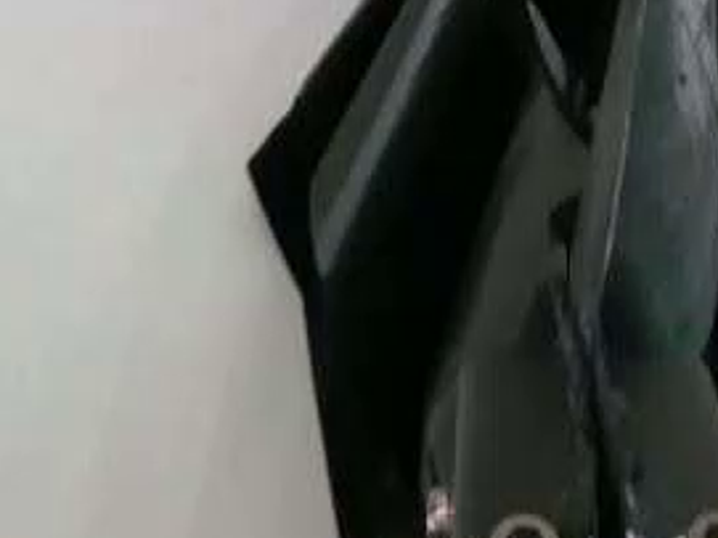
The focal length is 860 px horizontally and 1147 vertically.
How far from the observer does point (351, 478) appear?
0.294 metres

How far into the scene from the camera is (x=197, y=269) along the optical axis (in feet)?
0.980

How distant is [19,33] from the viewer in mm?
266

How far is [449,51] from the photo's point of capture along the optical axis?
27.5cm

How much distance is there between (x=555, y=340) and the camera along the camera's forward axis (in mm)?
120

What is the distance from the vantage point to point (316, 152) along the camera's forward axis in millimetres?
295

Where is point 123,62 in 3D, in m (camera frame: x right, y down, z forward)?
(-0.069, -0.047, 0.278)

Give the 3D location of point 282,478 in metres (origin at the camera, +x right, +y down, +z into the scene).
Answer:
(-0.026, 0.059, 0.326)

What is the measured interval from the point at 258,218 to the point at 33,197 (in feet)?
0.227

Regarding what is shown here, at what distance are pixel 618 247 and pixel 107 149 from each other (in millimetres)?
198

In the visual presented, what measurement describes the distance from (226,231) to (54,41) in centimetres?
6.7

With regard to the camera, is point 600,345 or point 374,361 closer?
point 600,345

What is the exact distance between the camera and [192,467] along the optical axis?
1.021 ft

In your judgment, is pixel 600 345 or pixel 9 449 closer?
pixel 600 345

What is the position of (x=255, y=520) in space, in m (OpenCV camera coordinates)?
(-0.036, 0.070, 0.325)

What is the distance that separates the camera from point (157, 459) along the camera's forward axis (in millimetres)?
306

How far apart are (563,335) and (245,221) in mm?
195

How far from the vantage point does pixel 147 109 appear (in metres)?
0.283

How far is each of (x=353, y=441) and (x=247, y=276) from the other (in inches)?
2.25

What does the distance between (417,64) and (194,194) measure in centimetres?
8.0
